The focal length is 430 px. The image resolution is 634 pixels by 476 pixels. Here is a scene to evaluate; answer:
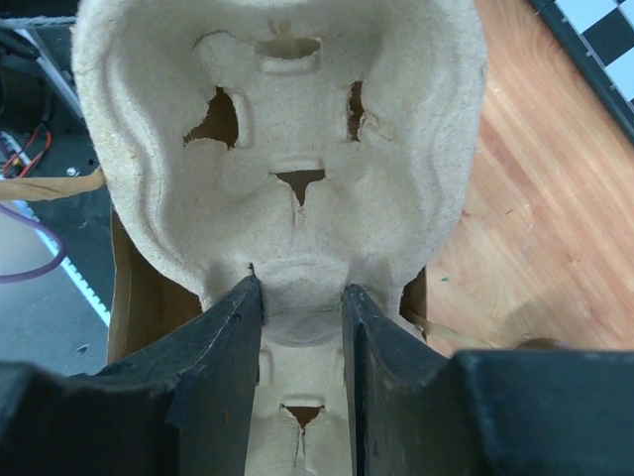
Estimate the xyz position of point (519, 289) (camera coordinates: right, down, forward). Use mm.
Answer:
(195, 49, 408)

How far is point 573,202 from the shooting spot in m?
0.39

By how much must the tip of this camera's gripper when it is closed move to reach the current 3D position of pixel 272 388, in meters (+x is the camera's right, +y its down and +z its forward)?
(-0.012, 0.042, 0.017)

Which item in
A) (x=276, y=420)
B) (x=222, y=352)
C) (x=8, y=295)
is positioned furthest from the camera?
(x=8, y=295)

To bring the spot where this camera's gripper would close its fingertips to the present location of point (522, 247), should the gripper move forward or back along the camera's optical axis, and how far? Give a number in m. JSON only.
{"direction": "forward", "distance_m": 0.253}

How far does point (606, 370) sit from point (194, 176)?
0.398ft

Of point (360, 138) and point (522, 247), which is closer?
point (360, 138)

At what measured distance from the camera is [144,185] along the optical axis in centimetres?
12.0

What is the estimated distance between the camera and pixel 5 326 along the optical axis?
48.1 cm

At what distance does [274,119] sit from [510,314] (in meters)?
0.35

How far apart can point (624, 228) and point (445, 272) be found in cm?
16.7

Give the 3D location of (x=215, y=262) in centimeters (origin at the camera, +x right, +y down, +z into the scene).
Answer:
(-3.3, 0.8, 14.0)

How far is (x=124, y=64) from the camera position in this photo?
10.4 cm

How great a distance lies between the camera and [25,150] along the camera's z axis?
44.6 cm

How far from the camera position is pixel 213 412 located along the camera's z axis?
83mm

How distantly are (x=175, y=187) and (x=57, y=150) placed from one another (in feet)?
1.31

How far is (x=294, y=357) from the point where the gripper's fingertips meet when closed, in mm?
31

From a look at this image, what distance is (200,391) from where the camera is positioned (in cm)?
7.4

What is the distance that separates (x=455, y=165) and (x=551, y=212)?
330 millimetres

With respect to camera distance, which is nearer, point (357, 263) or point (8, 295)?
point (357, 263)

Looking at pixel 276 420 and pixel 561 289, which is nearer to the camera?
pixel 276 420

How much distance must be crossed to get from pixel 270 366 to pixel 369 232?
0.07 meters

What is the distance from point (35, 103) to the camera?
415 millimetres

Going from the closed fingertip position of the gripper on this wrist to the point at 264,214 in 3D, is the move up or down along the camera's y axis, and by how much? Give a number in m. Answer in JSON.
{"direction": "up", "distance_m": 0.025}

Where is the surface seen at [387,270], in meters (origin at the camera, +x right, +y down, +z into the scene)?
(0.023, 0.010, 0.138)

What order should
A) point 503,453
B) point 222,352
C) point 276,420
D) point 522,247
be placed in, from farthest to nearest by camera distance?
1. point 522,247
2. point 276,420
3. point 222,352
4. point 503,453

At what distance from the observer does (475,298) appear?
0.41 m
